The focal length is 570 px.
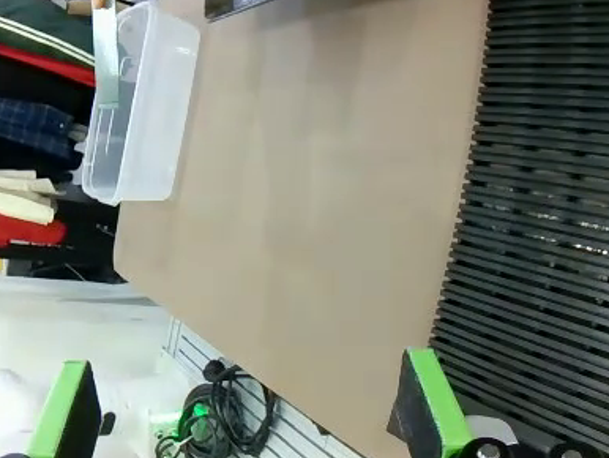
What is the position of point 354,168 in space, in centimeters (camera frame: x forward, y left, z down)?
(57.9, -5.1, -6.2)

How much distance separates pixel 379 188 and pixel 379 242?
0.170 ft

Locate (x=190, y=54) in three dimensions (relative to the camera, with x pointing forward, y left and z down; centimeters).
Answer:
(86.9, 18.0, -28.0)

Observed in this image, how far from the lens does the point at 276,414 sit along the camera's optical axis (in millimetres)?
855

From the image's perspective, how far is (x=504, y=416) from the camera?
0.389m

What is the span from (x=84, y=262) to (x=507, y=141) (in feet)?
7.440

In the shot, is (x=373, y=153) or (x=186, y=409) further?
(x=186, y=409)

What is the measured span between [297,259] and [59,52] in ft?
4.937

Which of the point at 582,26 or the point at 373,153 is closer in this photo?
the point at 582,26

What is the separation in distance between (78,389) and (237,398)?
0.852 meters

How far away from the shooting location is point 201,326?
0.789m

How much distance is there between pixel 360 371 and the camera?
0.542m

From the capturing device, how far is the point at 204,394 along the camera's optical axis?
99.0 centimetres

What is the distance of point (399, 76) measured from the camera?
0.538 metres

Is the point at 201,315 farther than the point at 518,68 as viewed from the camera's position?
Yes

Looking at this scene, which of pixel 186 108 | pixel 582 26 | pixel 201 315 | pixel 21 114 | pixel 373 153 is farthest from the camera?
pixel 21 114

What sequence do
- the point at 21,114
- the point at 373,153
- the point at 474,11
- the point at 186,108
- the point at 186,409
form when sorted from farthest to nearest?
the point at 21,114 → the point at 186,409 → the point at 186,108 → the point at 373,153 → the point at 474,11

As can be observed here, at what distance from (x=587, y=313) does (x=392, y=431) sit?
222 mm

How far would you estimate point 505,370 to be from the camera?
39.5cm

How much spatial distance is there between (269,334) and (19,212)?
162.8 centimetres

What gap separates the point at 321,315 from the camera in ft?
1.961

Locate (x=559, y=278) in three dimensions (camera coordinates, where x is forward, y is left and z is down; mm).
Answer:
(371, -178, 35)

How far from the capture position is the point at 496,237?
0.415 m
